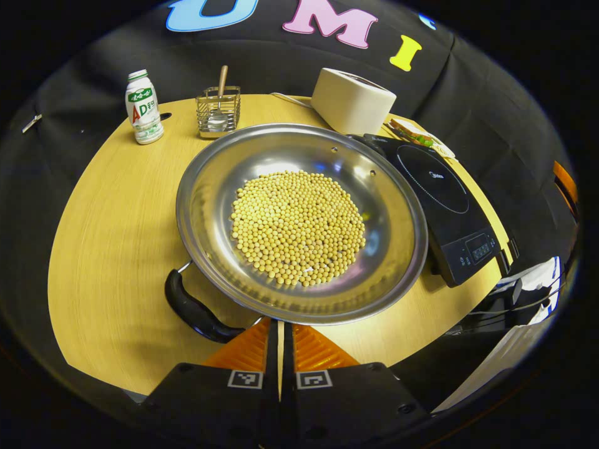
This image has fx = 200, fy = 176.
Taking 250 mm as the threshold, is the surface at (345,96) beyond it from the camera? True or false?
true
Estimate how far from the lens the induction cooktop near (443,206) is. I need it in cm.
28.0 cm
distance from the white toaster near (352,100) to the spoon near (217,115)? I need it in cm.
27.5 cm
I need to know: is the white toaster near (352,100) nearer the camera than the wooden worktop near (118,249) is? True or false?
false
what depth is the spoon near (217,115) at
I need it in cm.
29.5 cm
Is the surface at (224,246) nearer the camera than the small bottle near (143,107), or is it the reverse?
the surface at (224,246)
